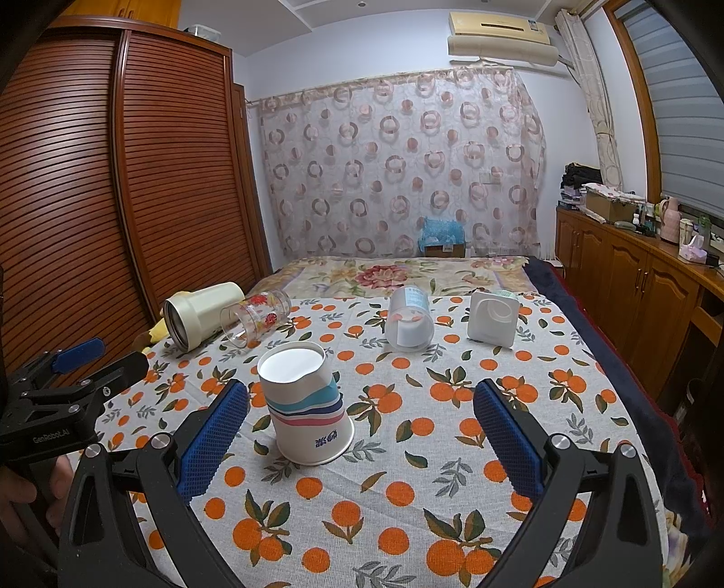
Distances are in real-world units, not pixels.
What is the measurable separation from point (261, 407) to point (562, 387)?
321 millimetres

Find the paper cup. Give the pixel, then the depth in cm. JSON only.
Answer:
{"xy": [307, 401], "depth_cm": 18.5}

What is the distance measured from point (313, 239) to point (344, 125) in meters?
1.027

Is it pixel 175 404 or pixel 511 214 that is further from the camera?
pixel 511 214

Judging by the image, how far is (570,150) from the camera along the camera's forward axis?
1.485 meters

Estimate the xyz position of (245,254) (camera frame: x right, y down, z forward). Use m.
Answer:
(-0.611, -0.267, 1.377)

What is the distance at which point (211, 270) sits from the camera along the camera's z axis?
113.0cm

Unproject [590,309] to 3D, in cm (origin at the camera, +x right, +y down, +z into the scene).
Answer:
(145.9, 2.5, 131.9)

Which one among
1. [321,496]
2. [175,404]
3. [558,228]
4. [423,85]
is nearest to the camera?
[321,496]

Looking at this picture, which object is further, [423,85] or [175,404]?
[423,85]

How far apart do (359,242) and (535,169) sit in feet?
5.195

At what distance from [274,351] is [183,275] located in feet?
3.306

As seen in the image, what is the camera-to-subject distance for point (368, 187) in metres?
2.077

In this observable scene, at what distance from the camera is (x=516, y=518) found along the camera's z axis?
0.415ft

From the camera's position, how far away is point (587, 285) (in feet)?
4.492

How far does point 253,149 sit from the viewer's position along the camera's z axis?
80.53 inches

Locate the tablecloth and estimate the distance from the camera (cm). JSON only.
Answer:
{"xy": [408, 474], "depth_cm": 18.3}

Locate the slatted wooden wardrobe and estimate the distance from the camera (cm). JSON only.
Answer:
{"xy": [135, 203], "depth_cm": 69.7}

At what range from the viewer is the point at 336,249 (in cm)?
235.1

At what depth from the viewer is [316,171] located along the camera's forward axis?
2098mm

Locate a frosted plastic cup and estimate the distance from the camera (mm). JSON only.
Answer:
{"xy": [408, 322], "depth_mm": 323}
